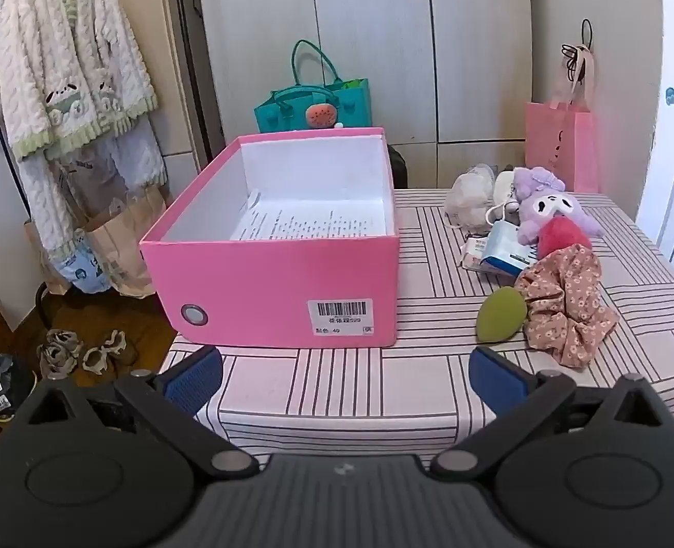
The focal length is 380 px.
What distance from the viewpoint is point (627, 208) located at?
0.67 metres

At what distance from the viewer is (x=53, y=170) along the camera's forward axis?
897 mm

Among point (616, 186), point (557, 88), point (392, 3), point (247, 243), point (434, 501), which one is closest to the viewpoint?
point (434, 501)

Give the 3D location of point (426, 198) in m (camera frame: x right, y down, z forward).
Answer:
(0.132, -0.111, 0.551)

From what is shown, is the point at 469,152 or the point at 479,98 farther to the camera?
the point at 469,152

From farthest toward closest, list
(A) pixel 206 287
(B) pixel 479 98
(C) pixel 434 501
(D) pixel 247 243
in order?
(B) pixel 479 98 → (A) pixel 206 287 → (D) pixel 247 243 → (C) pixel 434 501

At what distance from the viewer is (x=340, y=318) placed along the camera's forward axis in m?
0.30

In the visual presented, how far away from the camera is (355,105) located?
3.147 ft

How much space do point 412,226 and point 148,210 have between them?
1.08 m

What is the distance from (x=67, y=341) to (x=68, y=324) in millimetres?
234

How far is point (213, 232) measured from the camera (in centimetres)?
43.0

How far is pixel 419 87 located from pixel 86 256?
51.40 inches

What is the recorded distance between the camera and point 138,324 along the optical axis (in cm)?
140.6

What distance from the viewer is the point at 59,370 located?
113.4cm

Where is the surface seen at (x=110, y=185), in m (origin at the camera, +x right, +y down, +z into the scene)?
(-0.950, -0.362, 1.380)

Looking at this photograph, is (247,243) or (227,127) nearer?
(247,243)

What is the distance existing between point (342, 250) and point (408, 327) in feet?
0.39

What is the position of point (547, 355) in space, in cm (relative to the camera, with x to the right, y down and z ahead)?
(18.1, 7.2, 29.3)

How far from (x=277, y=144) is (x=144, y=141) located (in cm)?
100.3

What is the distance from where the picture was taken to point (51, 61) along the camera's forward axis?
0.73 m

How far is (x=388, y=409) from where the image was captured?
0.898 feet

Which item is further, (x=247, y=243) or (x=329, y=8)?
(x=329, y=8)

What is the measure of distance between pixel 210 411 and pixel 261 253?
0.13 meters
